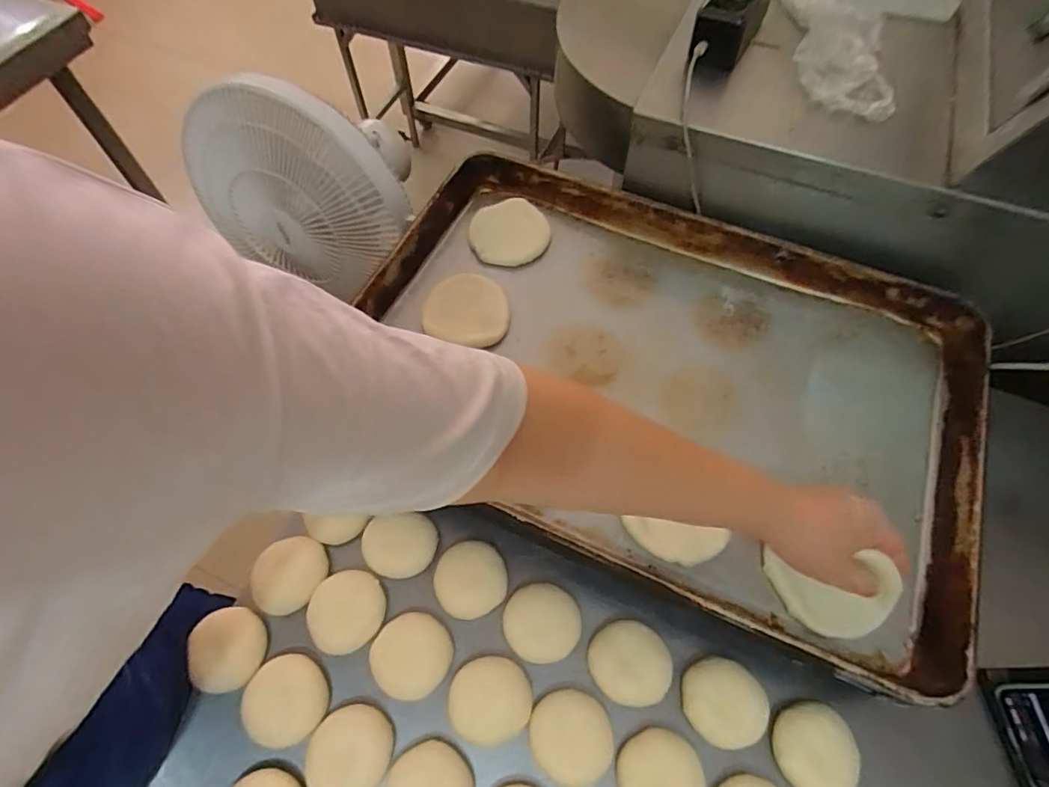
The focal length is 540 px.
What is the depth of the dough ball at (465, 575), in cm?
48.9
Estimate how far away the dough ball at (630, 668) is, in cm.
45.9
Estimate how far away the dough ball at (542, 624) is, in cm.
47.6
